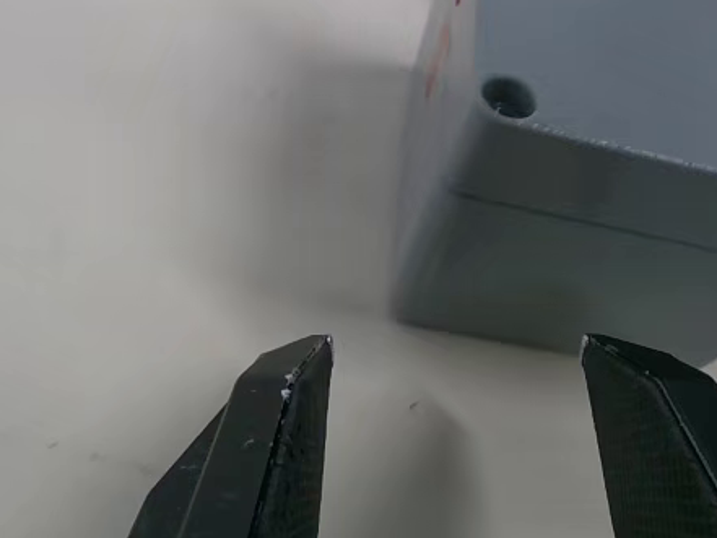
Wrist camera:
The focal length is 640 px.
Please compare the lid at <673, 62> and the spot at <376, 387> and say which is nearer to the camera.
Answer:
the lid at <673, 62>
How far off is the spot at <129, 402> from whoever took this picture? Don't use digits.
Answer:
eleven centimetres
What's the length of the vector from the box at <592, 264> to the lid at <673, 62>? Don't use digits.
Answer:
three centimetres
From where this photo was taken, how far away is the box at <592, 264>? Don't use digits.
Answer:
ten centimetres
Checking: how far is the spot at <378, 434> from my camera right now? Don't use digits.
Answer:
eleven centimetres
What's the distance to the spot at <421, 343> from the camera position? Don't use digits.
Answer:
thirteen centimetres
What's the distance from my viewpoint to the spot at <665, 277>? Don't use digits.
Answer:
ten centimetres
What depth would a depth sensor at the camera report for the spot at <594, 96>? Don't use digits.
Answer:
nine centimetres
